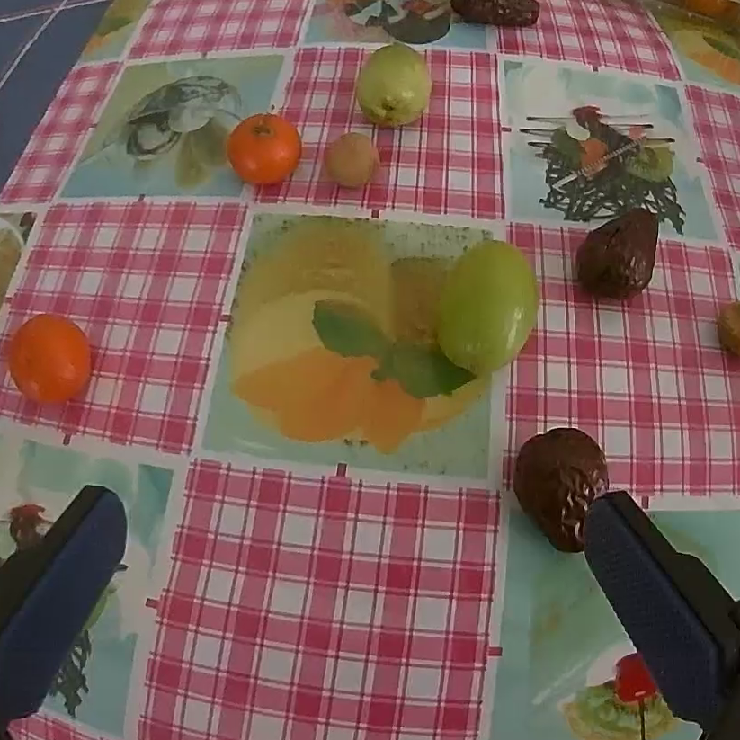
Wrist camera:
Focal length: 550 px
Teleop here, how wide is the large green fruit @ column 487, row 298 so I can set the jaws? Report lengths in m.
Around 0.037 m
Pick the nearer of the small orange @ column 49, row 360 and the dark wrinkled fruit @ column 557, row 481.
The dark wrinkled fruit
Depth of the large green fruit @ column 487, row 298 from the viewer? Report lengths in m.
Around 0.199 m
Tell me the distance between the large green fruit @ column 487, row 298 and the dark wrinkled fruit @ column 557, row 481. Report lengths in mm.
Around 71 mm
